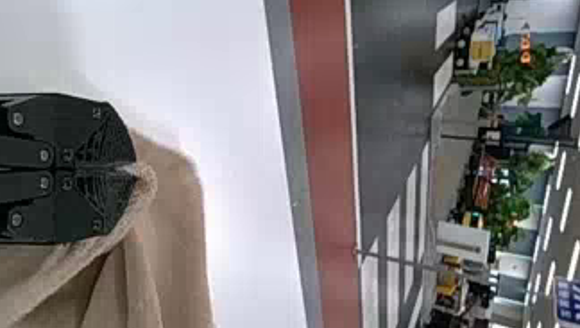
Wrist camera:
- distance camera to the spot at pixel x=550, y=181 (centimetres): 1175.5
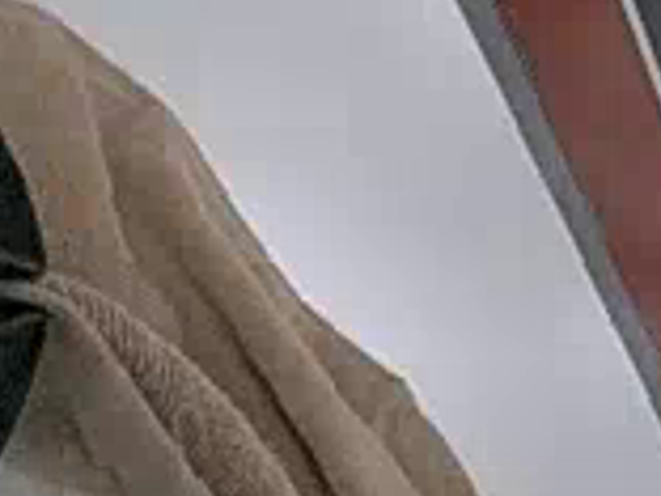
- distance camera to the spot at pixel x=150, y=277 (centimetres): 35.8
